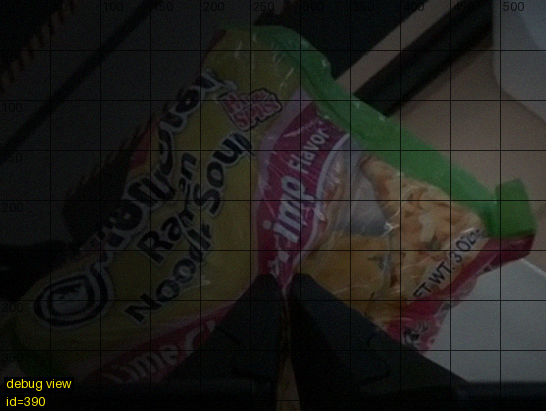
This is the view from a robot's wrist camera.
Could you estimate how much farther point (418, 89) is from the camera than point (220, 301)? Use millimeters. In this image, point (418, 89) is behind point (220, 301) by roughly 170 millimeters.
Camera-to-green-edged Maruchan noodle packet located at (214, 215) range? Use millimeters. The distance from the camera to the green-edged Maruchan noodle packet located at (214, 215) comes out to 111 millimeters.
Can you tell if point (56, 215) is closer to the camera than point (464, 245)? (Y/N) N
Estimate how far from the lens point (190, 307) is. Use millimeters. The depth of point (190, 307) is 104 millimeters.
